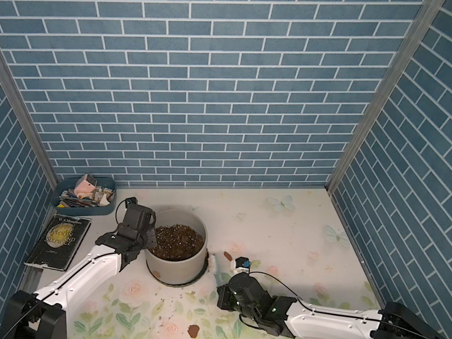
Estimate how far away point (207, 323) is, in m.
0.868
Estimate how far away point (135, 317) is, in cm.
88.0
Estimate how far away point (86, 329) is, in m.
0.857
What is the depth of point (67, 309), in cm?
46.5
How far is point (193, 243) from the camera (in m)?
0.936
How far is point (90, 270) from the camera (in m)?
0.536
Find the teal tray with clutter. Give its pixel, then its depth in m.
(85, 195), 1.133 m
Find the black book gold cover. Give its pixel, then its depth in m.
(55, 249), 1.012 m
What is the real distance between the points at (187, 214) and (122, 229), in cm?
28.9
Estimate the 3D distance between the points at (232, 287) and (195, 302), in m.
0.270
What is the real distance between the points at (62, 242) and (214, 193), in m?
0.627
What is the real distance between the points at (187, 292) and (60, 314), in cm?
54.8
